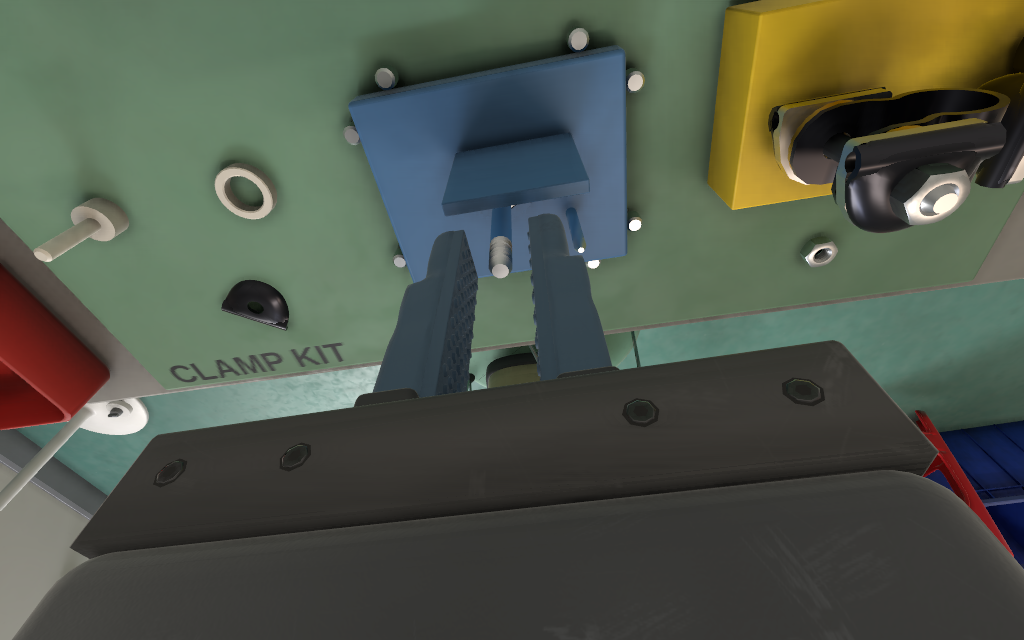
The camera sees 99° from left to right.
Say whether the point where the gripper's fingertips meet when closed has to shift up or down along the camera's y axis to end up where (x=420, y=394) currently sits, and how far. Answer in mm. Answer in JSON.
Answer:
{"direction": "down", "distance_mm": 39}

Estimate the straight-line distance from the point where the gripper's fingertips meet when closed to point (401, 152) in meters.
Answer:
0.073

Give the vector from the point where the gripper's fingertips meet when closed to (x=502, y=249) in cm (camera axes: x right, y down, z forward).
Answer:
(0.0, 0.1, -0.5)

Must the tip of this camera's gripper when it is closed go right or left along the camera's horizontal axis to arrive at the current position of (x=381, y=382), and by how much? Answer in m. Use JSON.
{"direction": "left", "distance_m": 0.024}

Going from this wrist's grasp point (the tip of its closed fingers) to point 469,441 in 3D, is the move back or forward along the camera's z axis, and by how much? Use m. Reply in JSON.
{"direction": "back", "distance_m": 0.089}

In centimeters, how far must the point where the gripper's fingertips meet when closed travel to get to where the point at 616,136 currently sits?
7.7

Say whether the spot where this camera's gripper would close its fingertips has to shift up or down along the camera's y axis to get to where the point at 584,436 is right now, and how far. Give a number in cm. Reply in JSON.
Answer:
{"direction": "down", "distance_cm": 4.0}

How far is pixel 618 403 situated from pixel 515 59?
0.542 feet

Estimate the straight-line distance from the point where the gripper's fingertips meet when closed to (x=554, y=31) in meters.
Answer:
0.093

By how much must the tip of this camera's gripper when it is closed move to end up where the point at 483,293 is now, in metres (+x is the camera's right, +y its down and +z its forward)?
(-0.013, 0.009, 0.098)

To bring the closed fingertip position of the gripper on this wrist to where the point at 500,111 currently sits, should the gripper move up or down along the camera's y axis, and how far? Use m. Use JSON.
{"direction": "up", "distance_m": 0.059}

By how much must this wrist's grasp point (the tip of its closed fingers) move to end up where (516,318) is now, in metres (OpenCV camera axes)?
(0.006, 0.023, 0.109)

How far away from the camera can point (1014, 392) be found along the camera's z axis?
4.982 ft

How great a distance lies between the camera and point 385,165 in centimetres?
18.9

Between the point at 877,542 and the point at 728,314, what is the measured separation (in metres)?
0.259

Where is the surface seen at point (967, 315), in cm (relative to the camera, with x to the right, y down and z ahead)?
(134.9, -1.3, 130.6)

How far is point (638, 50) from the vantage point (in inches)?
6.93

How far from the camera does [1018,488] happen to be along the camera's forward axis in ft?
4.729

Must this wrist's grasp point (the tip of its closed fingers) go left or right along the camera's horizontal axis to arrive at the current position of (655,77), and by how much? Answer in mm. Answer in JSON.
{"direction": "right", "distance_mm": 63}

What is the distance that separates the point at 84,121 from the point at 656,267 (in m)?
0.274
